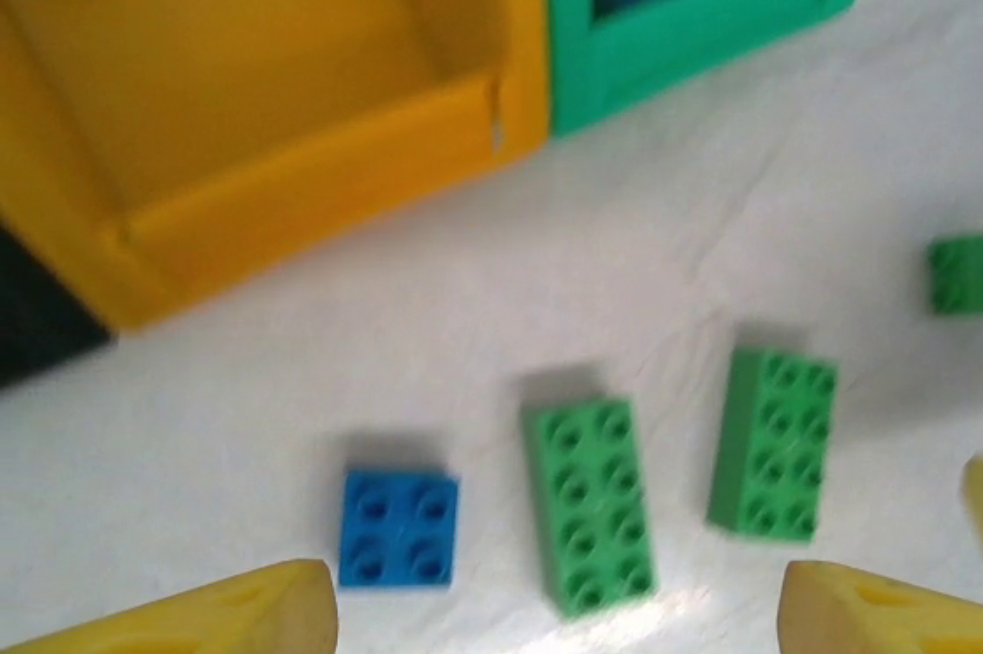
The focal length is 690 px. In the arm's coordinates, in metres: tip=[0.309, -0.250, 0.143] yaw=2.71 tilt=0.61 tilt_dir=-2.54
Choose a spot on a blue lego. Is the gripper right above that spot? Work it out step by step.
Blue lego: pixel (400, 512)
Going straight down, the gripper lands at: (423, 482)
Offset right in the image ≈ -0.007 m
Offset up in the image ≈ -0.007 m
Image right, in the arm's axes = (cos(yaw), sin(yaw)) = (cos(2.71), sin(2.71)) = (-0.908, 0.418)
Image up, in the arm's axes = (-sin(yaw), cos(yaw)) = (-0.418, -0.908)
Move = offset right × image right + offset up × image up = -0.007 × (-0.908, 0.418) + (-0.007) × (-0.418, -0.908) = (0.009, 0.003) m
New position = tip + move = (0.309, -0.250) + (0.009, 0.003) = (0.318, -0.247) m
Distance to move = √(0.009² + 0.003²) = 0.009 m
Lined up (within 0.02 m)? 0.009 < 0.02, so yes
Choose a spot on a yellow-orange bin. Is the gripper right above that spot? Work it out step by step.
Yellow-orange bin: pixel (233, 85)
Going straight down, the gripper lands at: (423, 482)
Offset right in the image ≈ -0.053 m
Offset up in the image ≈ 0.113 m
Image right, in the arm's axes = (cos(yaw), sin(yaw)) = (cos(2.71), sin(2.71)) = (-0.908, 0.418)
Image up, in the arm's axes = (-sin(yaw), cos(yaw)) = (-0.418, -0.908)
Move = offset right × image right + offset up × image up = -0.053 × (-0.908, 0.418) + 0.113 × (-0.418, -0.908) = (0.001, -0.125) m
New position = tip + move = (0.309, -0.250) + (0.001, -0.125) = (0.310, -0.375) m
Distance to move = √(0.001² + (-0.125)²) = 0.125 m
Lined up (within 0.02 m)? 0.125 ≥ 0.02, so no
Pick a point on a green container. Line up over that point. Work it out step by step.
Green container: pixel (616, 58)
Going straight down, the gripper lands at: (423, 482)
Offset right in the image ≈ 0.046 m
Offset up in the image ≈ 0.117 m
Image right, in the arm's axes = (cos(yaw), sin(yaw)) = (cos(2.71), sin(2.71)) = (-0.908, 0.418)
Image up, in the arm's axes = (-sin(yaw), cos(yaw)) = (-0.418, -0.908)
Move = offset right × image right + offset up × image up = 0.046 × (-0.908, 0.418) + 0.117 × (-0.418, -0.908) = (-0.091, -0.087) m
New position = tip + move = (0.309, -0.250) + (-0.091, -0.087) = (0.218, -0.337) m
Distance to move = √((-0.091)² + (-0.087)²) = 0.126 m
Lined up already (within 0.02 m)? 0.126 ≥ 0.02, so no
